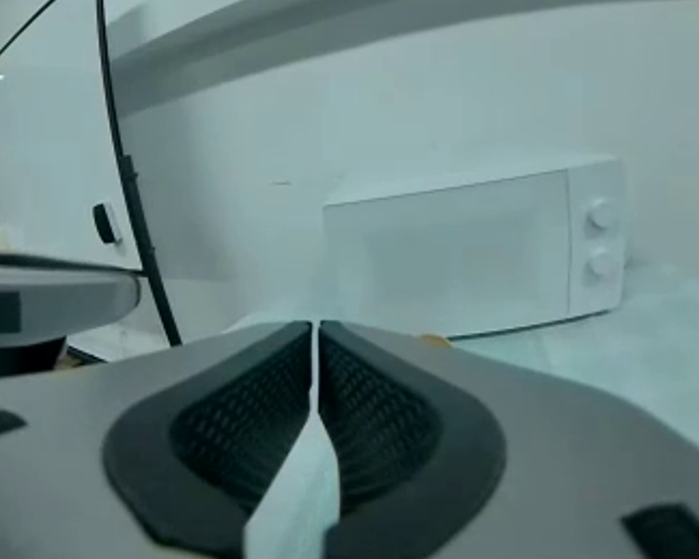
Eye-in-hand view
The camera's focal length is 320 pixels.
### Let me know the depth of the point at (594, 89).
595 mm.

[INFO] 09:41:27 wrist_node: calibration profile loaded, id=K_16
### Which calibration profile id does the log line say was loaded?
The log line says the calibration profile id is K_16.

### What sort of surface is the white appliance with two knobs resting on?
A pale, light-coloured countertop

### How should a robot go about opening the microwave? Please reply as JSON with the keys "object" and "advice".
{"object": "microwave", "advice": "Pull the door open gently, keep the body steady so it doesn't slide, and leave room for the door to swing."}

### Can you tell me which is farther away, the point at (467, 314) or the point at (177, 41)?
The point at (177, 41).

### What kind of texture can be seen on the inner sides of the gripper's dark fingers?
A grid-like, dimpled texture

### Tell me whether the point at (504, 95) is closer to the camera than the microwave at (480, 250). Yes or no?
No.

